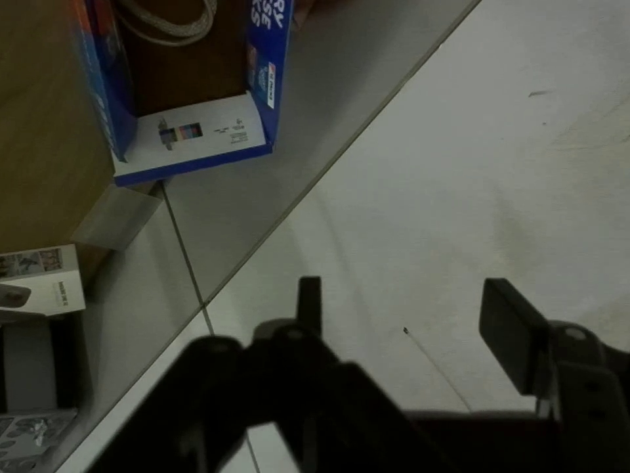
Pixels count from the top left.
Query: Are the camera and pixel (x=426, y=174) less than 300 mm apart? True or false?
Result: False
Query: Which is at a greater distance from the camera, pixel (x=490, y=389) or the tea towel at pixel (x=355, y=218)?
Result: Not in the image
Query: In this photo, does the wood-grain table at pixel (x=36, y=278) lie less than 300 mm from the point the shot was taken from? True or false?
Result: Not in the image
